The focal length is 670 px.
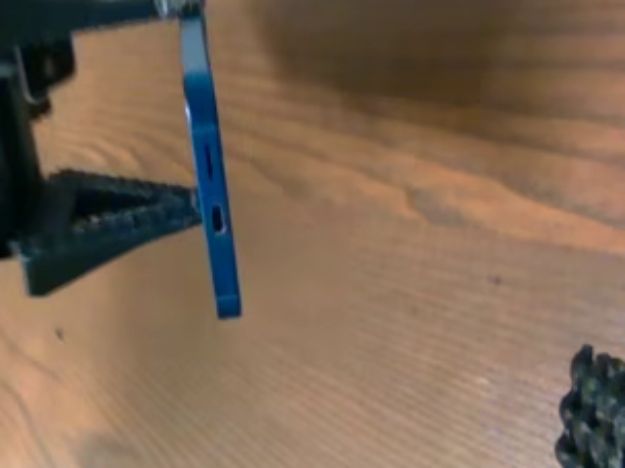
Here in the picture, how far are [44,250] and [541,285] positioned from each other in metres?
0.17

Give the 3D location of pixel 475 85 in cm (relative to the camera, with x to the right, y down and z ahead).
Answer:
(6.1, -5.7, 26.4)

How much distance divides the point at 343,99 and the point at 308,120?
2.5cm

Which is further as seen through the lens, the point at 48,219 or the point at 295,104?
the point at 295,104

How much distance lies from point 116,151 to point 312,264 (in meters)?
0.25

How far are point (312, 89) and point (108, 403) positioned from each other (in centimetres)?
27.2

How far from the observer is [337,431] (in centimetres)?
29.8

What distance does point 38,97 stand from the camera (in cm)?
28.1

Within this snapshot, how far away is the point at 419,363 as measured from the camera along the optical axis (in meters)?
0.27

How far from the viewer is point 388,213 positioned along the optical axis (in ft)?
0.95

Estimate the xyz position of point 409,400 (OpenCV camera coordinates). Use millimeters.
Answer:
(36, 65, 272)

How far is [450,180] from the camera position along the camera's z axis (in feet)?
0.88

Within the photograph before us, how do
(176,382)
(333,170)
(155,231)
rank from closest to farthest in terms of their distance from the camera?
1. (155,231)
2. (333,170)
3. (176,382)

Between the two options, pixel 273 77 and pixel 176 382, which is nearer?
pixel 273 77

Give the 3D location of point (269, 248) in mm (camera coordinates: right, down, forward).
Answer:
(-23, 7, 346)

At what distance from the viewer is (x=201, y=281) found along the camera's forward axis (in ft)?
1.28

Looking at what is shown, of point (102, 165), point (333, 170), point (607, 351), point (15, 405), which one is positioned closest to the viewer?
point (607, 351)

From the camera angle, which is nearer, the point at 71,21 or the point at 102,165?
the point at 71,21

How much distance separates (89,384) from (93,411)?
0.070ft

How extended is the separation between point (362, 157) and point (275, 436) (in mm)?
139

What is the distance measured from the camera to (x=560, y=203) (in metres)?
0.23

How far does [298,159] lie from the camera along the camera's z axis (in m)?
0.34

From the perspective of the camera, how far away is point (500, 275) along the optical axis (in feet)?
0.81
